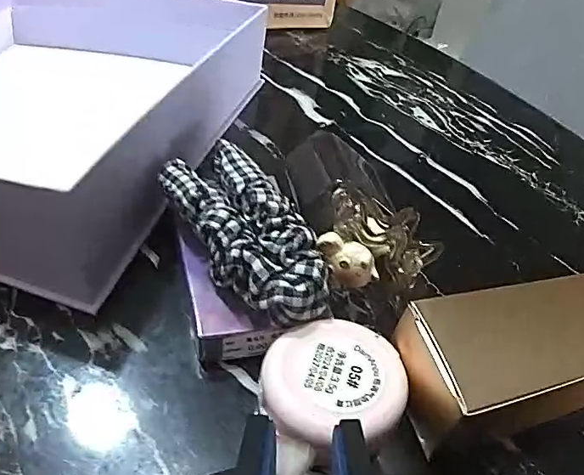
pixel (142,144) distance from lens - 20.2 centimeters
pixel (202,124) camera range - 26.2 centimeters
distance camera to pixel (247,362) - 18.8 centimeters
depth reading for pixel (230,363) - 18.6 centimeters
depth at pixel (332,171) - 21.2 centimeters
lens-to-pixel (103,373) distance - 17.5 centimeters
